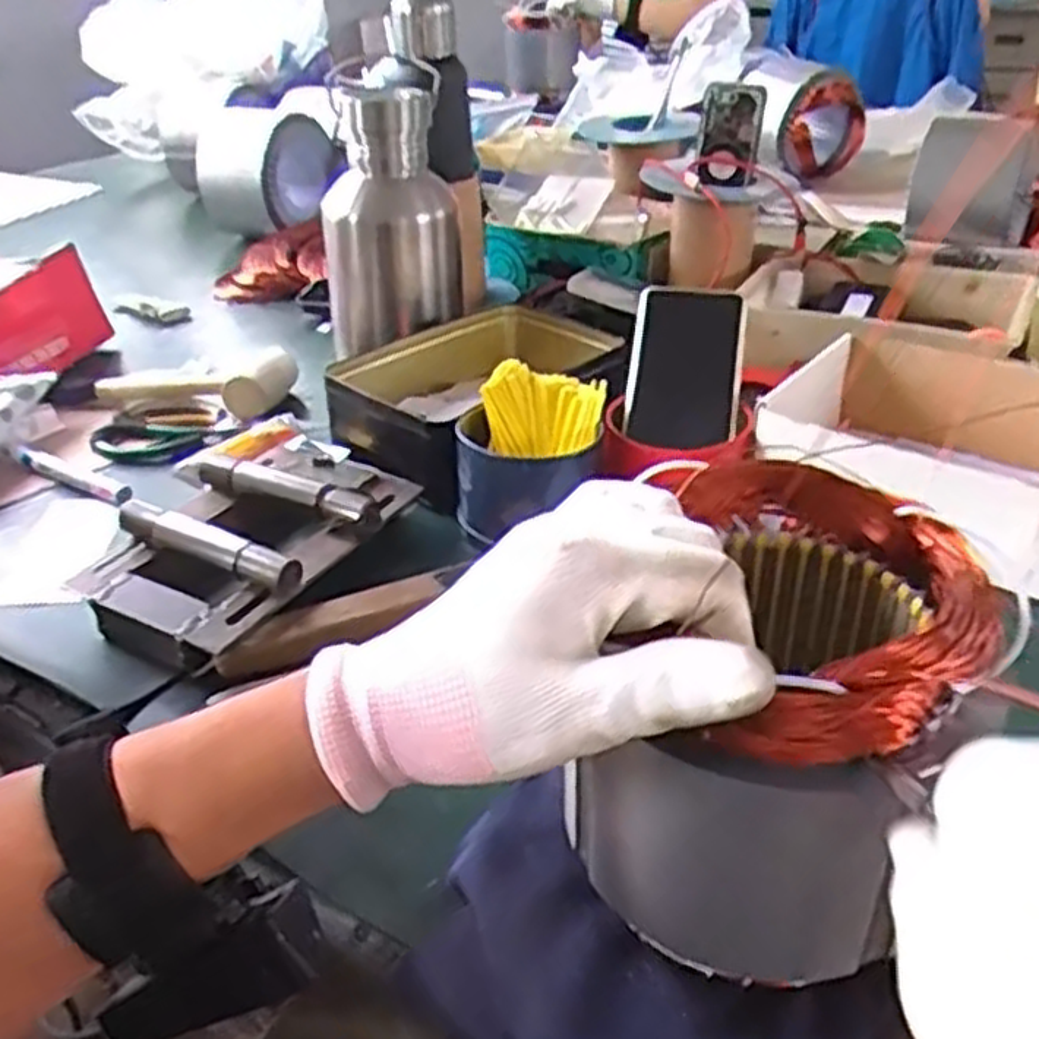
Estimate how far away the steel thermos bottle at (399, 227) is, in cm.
87.7
